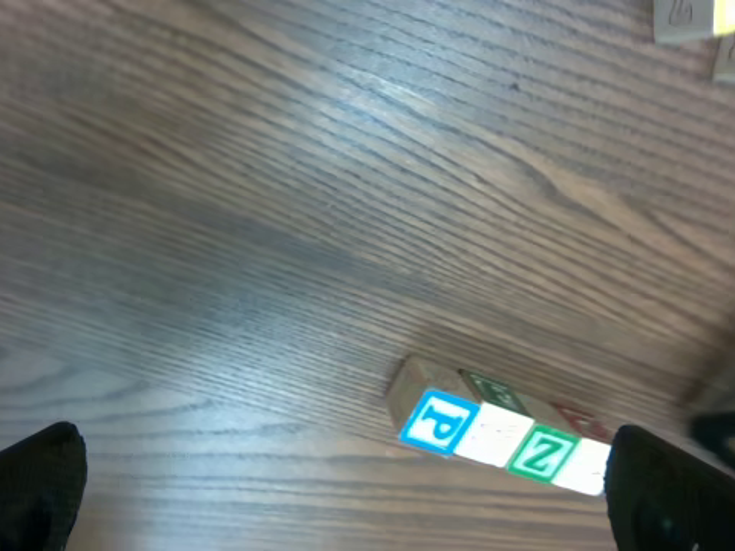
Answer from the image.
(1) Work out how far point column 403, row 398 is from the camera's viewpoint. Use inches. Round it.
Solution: Around 9 in.
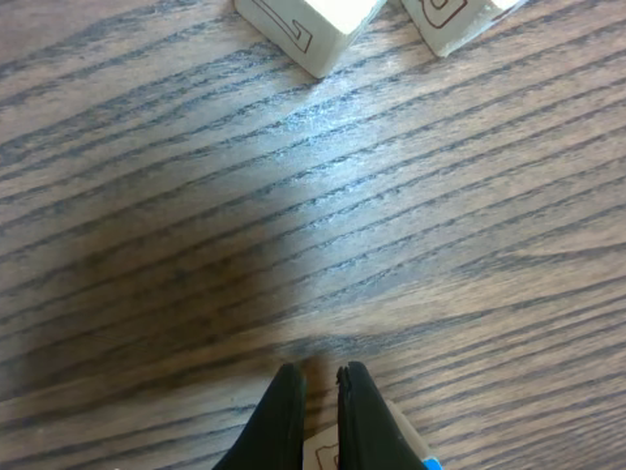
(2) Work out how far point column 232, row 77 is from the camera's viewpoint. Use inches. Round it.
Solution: Around 4 in.
